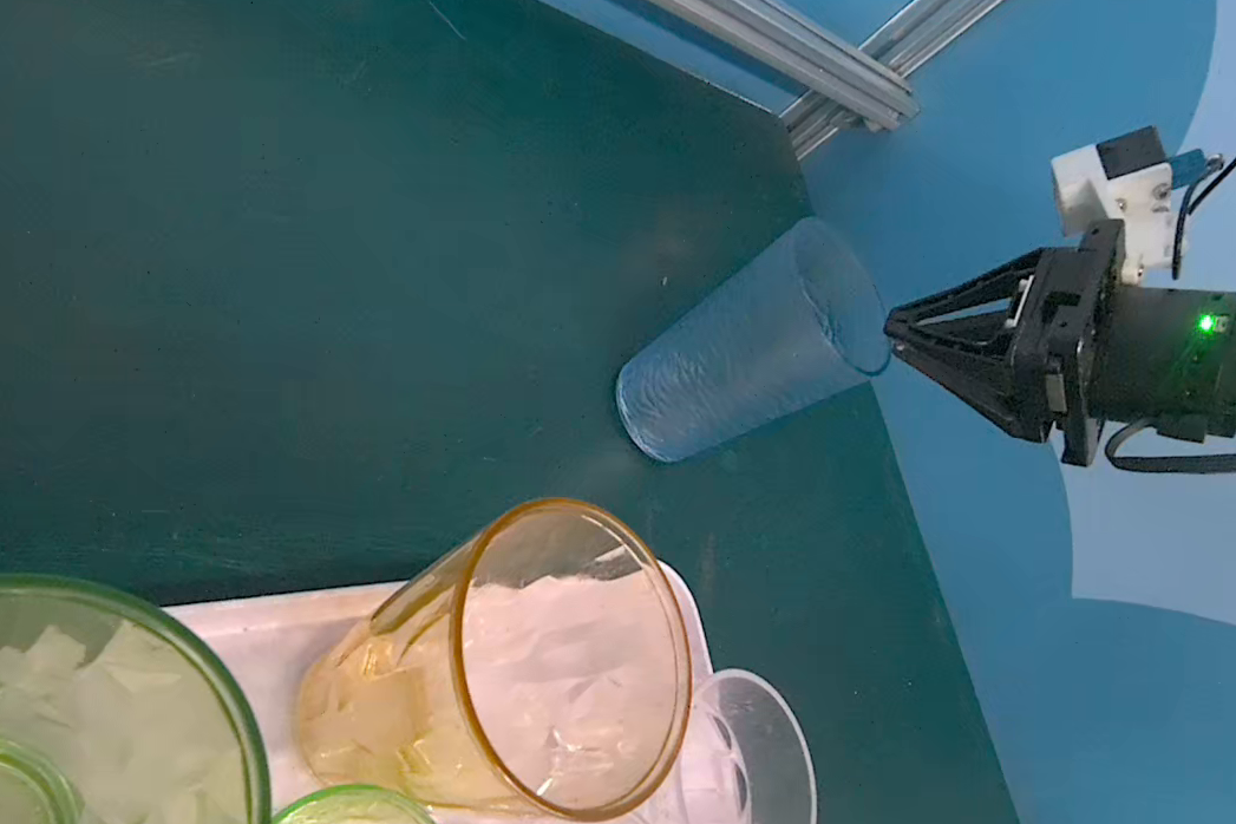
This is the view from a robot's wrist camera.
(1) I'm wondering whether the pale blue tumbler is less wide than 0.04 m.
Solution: no
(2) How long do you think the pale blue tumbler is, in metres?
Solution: 0.150 m
